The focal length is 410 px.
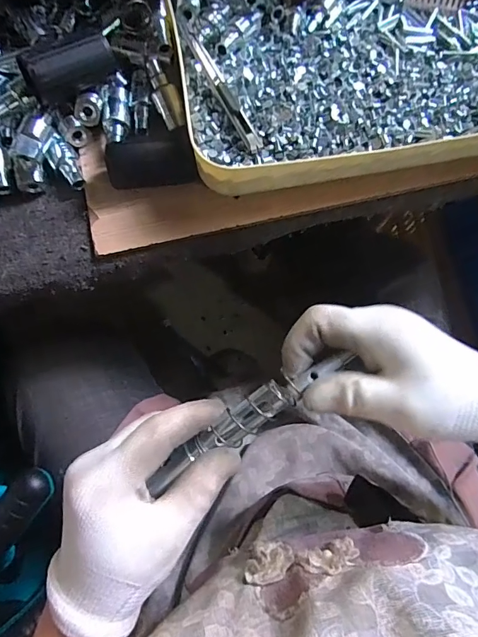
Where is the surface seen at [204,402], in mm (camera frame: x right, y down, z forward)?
(-21, 50, 247)

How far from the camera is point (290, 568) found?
23.2cm

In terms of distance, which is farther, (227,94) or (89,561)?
(227,94)

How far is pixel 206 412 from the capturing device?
242 mm

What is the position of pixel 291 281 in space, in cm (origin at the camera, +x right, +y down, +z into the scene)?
(11.0, -7.8, 86.9)

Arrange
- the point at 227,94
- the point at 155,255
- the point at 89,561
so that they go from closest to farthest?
the point at 89,561
the point at 227,94
the point at 155,255

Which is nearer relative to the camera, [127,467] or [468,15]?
[127,467]

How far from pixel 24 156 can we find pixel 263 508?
33.5cm

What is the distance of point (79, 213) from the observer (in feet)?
1.058

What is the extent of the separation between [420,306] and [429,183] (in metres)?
0.184

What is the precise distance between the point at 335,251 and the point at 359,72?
1.640 ft

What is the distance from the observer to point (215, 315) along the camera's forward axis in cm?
93.3

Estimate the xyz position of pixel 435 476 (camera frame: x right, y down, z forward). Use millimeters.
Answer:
(192, 155, 402)

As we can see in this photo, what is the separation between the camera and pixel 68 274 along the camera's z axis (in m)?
0.315

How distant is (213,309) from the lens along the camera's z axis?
0.934m

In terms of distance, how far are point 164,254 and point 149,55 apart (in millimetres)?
605

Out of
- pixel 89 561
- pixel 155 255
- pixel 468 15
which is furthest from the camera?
pixel 155 255

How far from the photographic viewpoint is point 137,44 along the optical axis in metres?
0.319

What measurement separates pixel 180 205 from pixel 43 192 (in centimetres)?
11.3

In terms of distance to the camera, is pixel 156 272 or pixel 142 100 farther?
pixel 156 272

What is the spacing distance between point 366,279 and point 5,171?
2.128 feet

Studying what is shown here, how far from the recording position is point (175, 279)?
3.040 feet

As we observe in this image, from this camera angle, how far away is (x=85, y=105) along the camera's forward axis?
0.311 metres
